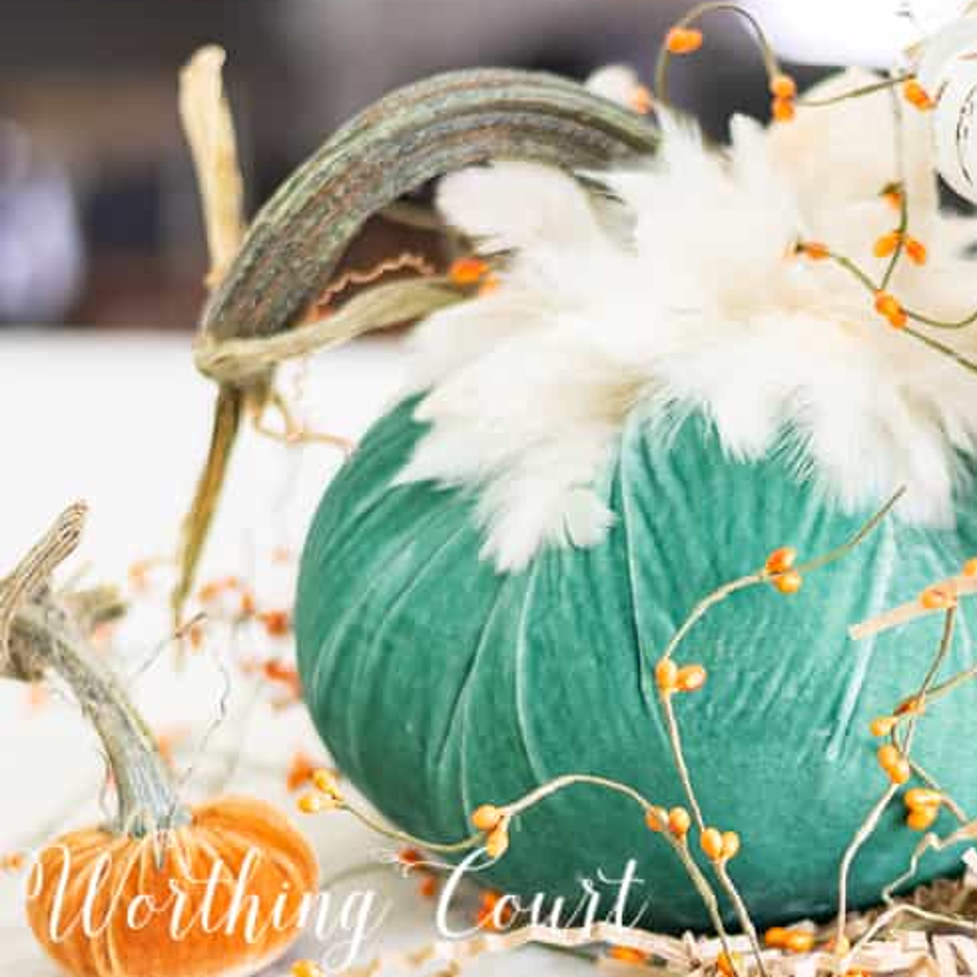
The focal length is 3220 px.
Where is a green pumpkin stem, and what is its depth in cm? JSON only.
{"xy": [345, 206], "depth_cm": 64.6}
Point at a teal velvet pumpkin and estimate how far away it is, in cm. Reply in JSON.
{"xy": [768, 656], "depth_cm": 57.3}
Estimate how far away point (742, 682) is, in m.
0.57
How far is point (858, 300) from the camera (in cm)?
62.4
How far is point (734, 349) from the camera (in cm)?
60.1
